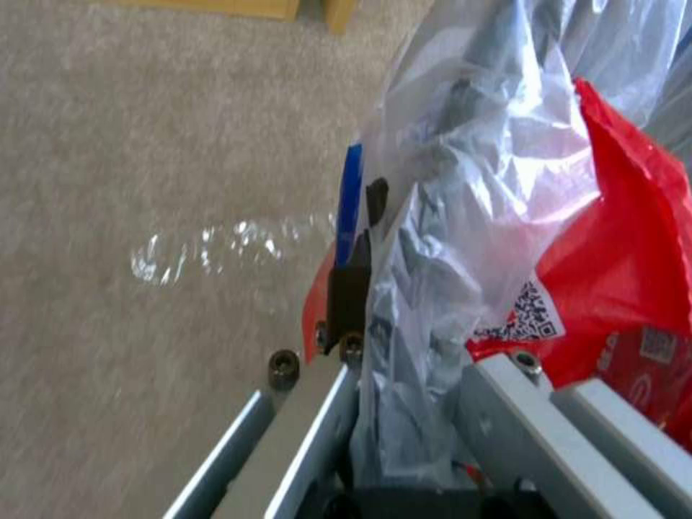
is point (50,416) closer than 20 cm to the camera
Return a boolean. false
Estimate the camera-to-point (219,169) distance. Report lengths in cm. 43.4 cm
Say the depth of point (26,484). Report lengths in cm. 29.7 cm
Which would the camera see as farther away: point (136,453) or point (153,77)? point (153,77)
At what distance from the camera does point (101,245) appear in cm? 36.2 cm
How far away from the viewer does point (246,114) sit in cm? 46.6 cm
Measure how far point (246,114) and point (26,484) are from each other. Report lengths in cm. 36.1 cm
